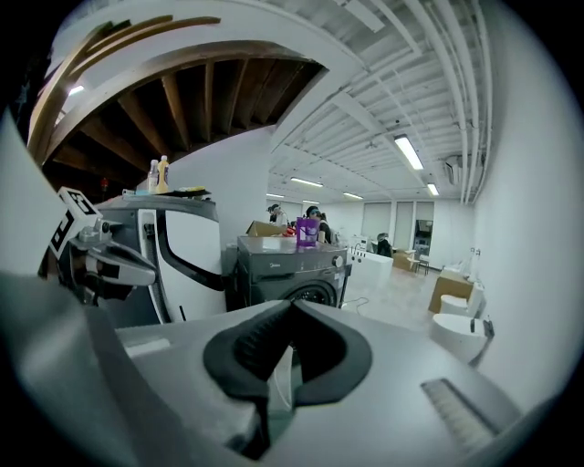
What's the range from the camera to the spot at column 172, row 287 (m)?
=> 0.455 metres
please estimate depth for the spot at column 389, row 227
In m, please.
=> 4.502 metres
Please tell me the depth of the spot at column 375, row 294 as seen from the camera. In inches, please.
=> 92.6 inches
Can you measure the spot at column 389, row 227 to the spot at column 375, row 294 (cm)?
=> 323.4 centimetres
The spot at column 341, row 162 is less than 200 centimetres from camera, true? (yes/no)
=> no
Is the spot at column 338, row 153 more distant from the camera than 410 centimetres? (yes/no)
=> no
